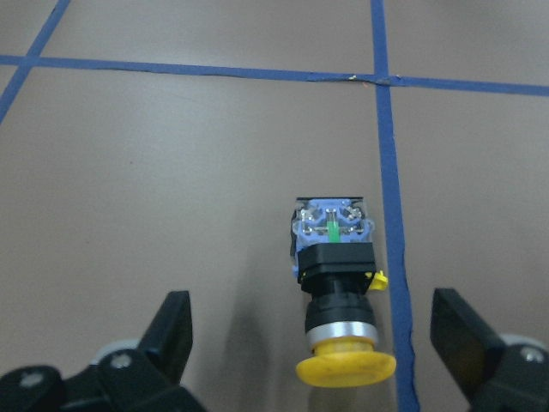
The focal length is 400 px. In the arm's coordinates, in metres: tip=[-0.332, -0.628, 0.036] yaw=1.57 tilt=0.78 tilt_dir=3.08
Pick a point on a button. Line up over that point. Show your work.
Button: at (335, 275)
Going straight down, the gripper lands at: (308, 307)
Gap right in the image: about 0.011 m
Gap up in the image: about 0.013 m
Image right, in the arm's axes = (cos(yaw), sin(yaw)) = (cos(1.57), sin(1.57)) = (0.001, 1.000)
Image up, in the arm's axes = (-sin(yaw), cos(yaw)) = (-1.000, 0.001)
Move = gap right * image right + gap up * image up = 0.011 * (0.001, 1.000) + 0.013 * (-1.000, 0.001) = (-0.013, 0.011) m
Goal = tip + move = (-0.332, -0.628) + (-0.013, 0.011) = (-0.345, -0.617) m
Length of the move = sqrt((-0.013)^2 + 0.011^2) = 0.017 m
Lined up to begin with (within 0.02 m)? 0.017 < 0.02, so yes
